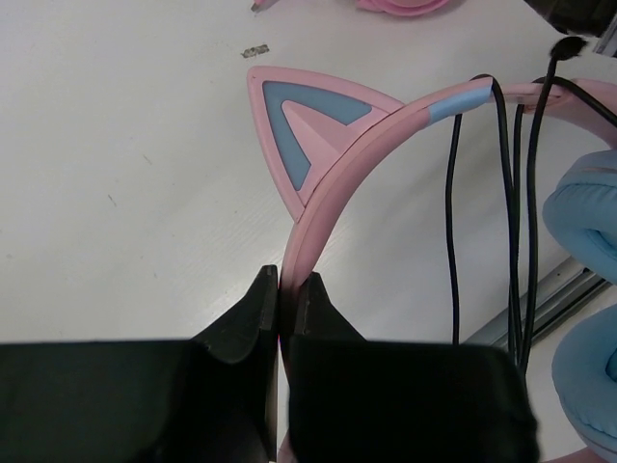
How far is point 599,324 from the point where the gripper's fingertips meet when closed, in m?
0.143

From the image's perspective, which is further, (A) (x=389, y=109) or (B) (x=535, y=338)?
(B) (x=535, y=338)

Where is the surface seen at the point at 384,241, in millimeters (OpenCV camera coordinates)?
(80, 7, 399)

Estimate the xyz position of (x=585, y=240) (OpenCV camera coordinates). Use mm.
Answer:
(118, 2, 160)

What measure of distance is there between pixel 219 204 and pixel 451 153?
0.254 m

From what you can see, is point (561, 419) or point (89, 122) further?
point (89, 122)

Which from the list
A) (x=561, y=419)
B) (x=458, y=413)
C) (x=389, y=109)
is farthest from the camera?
(x=561, y=419)

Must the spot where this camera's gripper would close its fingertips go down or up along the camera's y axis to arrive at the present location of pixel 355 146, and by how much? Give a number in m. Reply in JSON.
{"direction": "up", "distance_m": 0.045}

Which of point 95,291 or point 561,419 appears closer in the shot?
point 561,419

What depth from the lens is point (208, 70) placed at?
0.427 metres

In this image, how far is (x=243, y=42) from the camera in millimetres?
421

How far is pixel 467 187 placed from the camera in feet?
1.275

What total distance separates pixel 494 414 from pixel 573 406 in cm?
17.7

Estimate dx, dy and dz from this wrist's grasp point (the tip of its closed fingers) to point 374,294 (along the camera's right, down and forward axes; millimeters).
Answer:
(76, 46, 251)

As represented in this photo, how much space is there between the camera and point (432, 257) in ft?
1.289

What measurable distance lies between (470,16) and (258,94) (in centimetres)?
37.2

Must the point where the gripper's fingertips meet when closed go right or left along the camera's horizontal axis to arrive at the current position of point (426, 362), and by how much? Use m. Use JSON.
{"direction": "right", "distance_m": 0.016}

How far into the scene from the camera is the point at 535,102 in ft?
0.443

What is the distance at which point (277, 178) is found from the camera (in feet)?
0.411

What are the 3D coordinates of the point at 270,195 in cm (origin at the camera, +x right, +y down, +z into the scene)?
(-4.2, -4.3, 41.6)

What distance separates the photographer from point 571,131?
0.376 meters

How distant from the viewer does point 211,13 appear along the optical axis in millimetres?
427

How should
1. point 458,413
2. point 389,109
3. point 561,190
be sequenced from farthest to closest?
point 561,190 → point 389,109 → point 458,413

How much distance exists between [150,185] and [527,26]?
1.435 ft

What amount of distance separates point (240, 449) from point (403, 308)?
1.148 ft

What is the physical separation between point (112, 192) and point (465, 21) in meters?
0.432

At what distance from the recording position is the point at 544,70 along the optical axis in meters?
0.380
